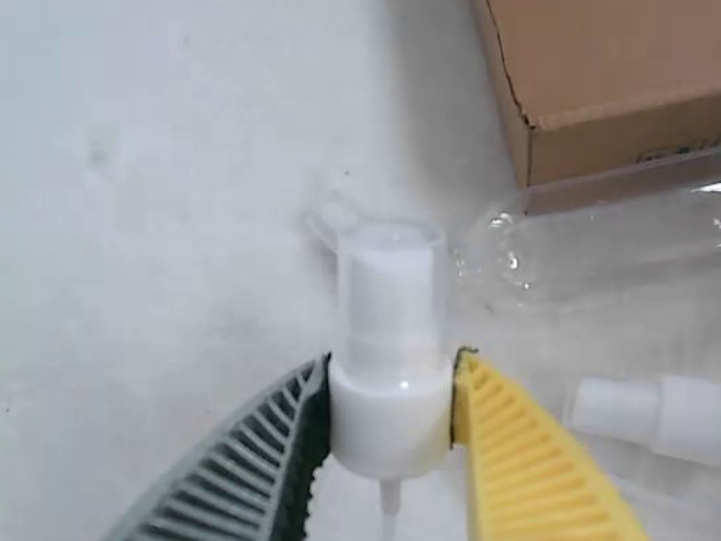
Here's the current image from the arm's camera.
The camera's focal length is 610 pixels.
Q: How far from the camera would you say the spot at (373,137) is? Answer in a sentence.
A: The spot at (373,137) is at a depth of 9.0 inches.
Q: how far away is the spot at (637,487) from the camera in this shot
Answer in a sentence.
A: The distance between the lens and the spot at (637,487) is 6.6 inches.
Q: Distance from camera to the spot at (305,274) minus distance to the spot at (512,431): what is it? Answer in a sentence.
A: From the viewpoint, the spot at (305,274) is farther than the spot at (512,431) by approximately 4.3 inches.
Q: what depth is the spot at (44,366) at
Answer in a sentence.
A: The estimated depth of the spot at (44,366) from the camera is 8.8 inches.
Q: Is the spot at (57,88) more distant from the camera than 23 inches? (Y/N)
A: N
Q: distance from camera to the spot at (714,37)? Answer in a sentence.
A: The estimated depth of the spot at (714,37) from the camera is 8.1 inches.
